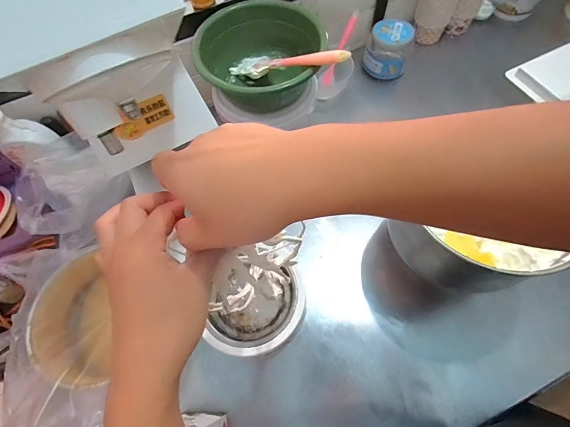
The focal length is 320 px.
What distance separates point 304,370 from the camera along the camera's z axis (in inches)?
20.35

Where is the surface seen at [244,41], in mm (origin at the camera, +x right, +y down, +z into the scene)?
(-77, -330, 613)

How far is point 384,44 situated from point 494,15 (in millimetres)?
372

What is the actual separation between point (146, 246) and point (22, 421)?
1.368 ft

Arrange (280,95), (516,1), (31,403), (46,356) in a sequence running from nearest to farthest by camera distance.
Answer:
(31,403)
(46,356)
(280,95)
(516,1)

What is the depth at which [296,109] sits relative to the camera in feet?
2.131

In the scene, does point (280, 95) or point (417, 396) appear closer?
point (417, 396)

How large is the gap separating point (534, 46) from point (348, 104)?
19.37 inches

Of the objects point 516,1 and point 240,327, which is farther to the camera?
point 516,1

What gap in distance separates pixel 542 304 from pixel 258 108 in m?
0.595

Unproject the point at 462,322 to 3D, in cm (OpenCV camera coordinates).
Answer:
(29.2, 18.0, 52.7)

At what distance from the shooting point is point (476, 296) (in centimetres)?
53.6

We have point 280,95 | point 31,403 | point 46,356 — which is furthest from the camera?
point 280,95

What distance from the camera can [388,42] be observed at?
70.4cm

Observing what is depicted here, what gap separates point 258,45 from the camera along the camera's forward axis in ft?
2.034

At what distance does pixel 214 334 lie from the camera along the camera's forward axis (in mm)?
502

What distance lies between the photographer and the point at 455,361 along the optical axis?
50.5cm

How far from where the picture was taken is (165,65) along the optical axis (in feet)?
1.272

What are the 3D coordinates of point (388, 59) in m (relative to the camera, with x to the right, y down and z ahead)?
(0.240, -0.356, 0.742)

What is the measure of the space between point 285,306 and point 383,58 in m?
0.598

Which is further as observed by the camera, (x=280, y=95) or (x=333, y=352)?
(x=280, y=95)

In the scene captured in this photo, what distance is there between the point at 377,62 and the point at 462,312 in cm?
57.0

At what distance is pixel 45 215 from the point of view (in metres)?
0.500
